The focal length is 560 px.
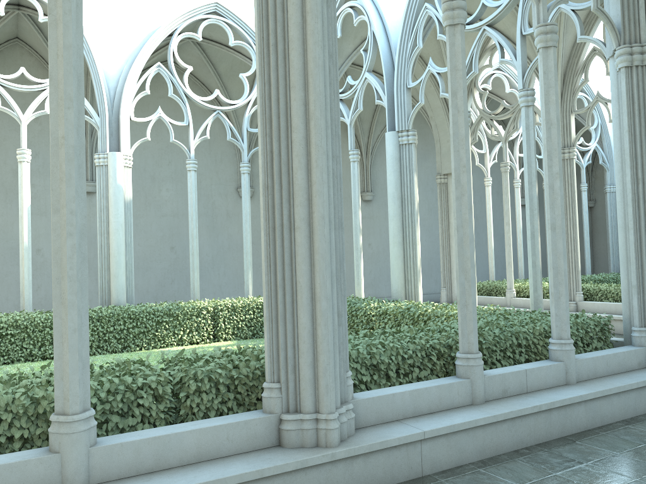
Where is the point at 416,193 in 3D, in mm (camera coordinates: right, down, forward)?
(1723, -905, 10358)

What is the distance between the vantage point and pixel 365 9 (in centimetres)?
1142

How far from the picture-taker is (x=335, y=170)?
4361 mm

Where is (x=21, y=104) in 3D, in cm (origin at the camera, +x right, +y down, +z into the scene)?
(-789, -359, 1464)

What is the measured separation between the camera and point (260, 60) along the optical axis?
4.20 meters

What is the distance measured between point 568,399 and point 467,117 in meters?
2.74

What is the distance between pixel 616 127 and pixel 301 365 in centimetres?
516

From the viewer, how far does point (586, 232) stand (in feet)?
63.4

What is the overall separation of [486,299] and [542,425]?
33.4 feet

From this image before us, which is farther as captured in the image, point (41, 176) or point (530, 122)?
point (41, 176)

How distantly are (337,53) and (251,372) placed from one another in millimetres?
2649

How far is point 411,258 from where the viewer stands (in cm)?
1034

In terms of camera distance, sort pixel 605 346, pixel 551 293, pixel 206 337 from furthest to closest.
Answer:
pixel 206 337 → pixel 605 346 → pixel 551 293

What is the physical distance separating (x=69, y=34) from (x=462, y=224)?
347 centimetres

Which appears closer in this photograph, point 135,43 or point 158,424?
point 158,424

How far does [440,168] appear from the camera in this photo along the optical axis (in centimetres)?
1616

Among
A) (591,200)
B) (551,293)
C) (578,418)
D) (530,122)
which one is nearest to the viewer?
(578,418)

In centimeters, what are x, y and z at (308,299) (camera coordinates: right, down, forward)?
(-10, 42, 407)

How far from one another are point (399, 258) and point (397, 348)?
524 cm

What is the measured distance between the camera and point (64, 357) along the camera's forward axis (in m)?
3.42

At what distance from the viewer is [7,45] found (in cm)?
1453

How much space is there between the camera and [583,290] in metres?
13.0

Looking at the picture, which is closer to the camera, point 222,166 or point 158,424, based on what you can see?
point 158,424
